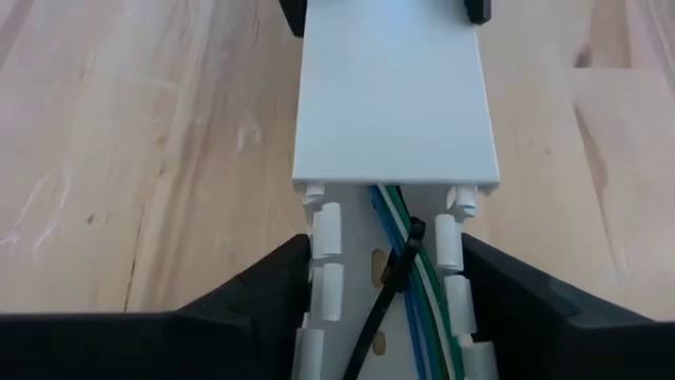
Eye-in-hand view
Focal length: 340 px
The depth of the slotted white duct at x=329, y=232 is 8.2 centimeters.
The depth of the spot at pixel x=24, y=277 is 12.3 centimeters.
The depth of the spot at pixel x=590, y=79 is 15.4 centimeters.
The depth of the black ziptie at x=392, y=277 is 9.8 centimeters.
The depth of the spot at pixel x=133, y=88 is 15.5 centimeters.
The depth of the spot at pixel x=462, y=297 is 8.0 centimeters.
